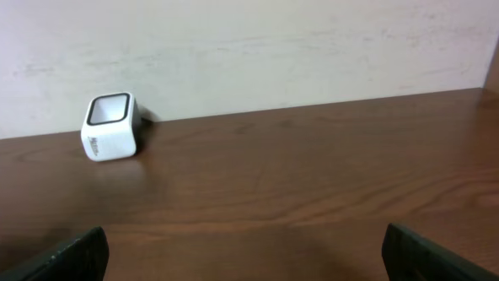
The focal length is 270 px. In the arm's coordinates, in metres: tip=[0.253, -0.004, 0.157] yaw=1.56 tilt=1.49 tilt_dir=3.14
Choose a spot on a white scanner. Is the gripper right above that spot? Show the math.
White scanner: at (109, 126)
Spot straight below the gripper: below the image
Offset right in the image: about -0.238 m
Offset up in the image: about 0.357 m
Image right, in the arm's axes = (cos(yaw), sin(yaw)) = (cos(1.56), sin(1.56)) = (0.011, 1.000)
Image up, in the arm's axes = (-sin(yaw), cos(yaw)) = (-1.000, 0.011)
Move = offset right * image right + offset up * image up = -0.238 * (0.011, 1.000) + 0.357 * (-1.000, 0.011) = (-0.360, -0.234) m
New position = tip + move = (0.253, -0.004) + (-0.360, -0.234) = (-0.107, -0.238) m
Length of the move = sqrt((-0.360)^2 + (-0.234)^2) = 0.429 m
Lined up (within 0.02 m)? 0.429 >= 0.02, so no
